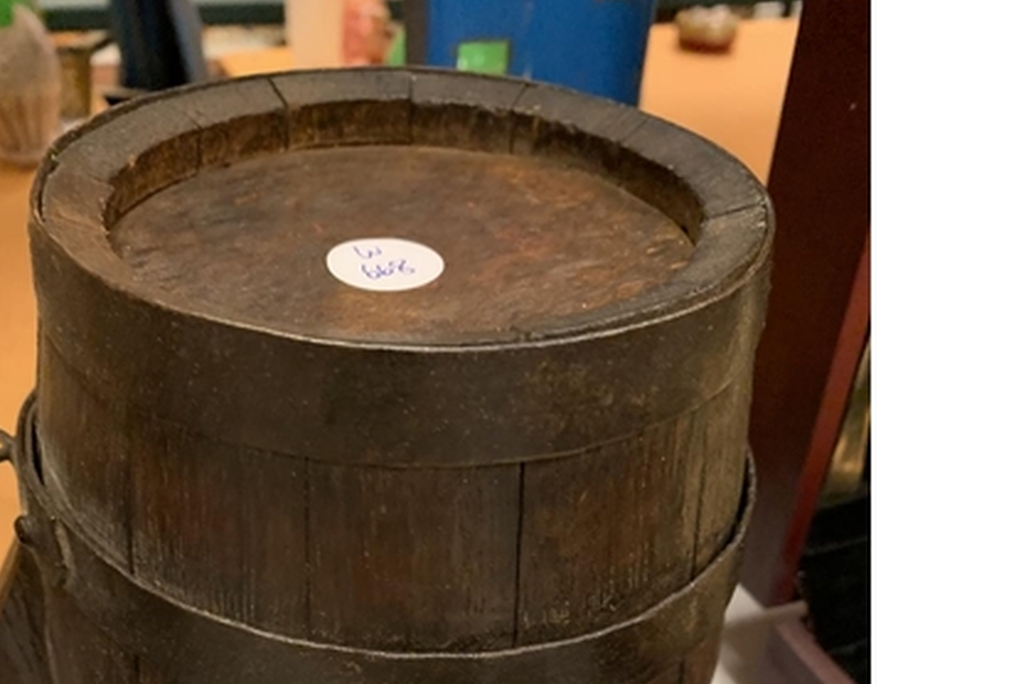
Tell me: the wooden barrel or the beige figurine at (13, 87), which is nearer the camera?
The wooden barrel
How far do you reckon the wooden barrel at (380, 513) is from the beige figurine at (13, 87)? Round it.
19 inches
